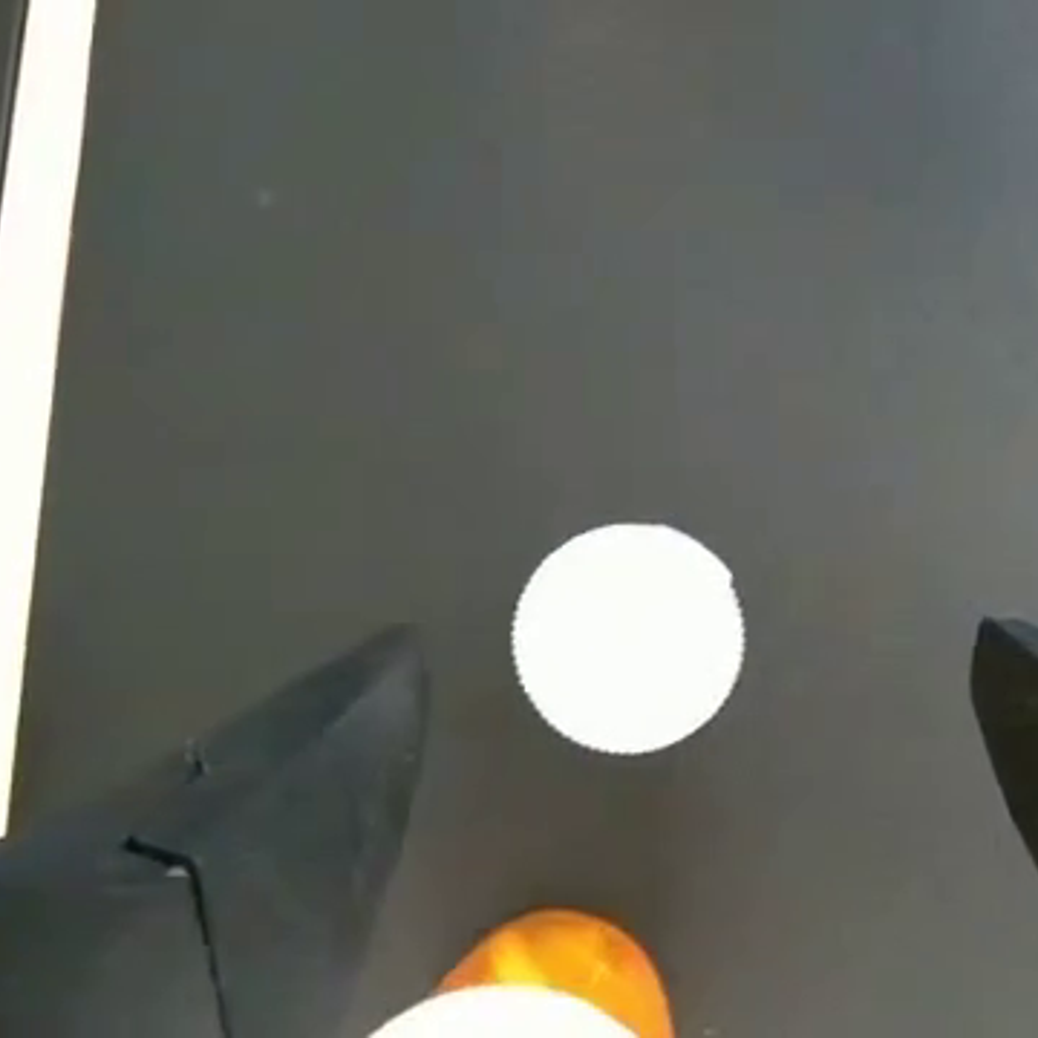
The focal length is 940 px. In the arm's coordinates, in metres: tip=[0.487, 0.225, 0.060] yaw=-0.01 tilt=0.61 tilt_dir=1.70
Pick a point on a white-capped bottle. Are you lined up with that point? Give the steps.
White-capped bottle: pixel (627, 635)
Spot straight below the gripper: (724, 669)
Error right in the picture ≈ -0.011 m
Error up in the picture ≈ 0.004 m
Picture right, in the arm's axes = (cos(yaw), sin(yaw)) = (cos(-0.01), sin(-0.01)) = (1.000, -0.010)
Picture up, in the arm's axes = (-sin(yaw), cos(yaw)) = (0.010, 1.000)
Move = error right × picture right + error up × picture up = -0.011 × (1.000, -0.010) + 0.004 × (0.010, 1.000) = (-0.011, 0.004) m
Target = tip + move = (0.487, 0.225) + (-0.011, 0.004) = (0.476, 0.229) m
Length of the move = √((-0.011)² + 0.004²) = 0.012 m
Lined up (within 0.02 m)? 0.012 < 0.02, so yes
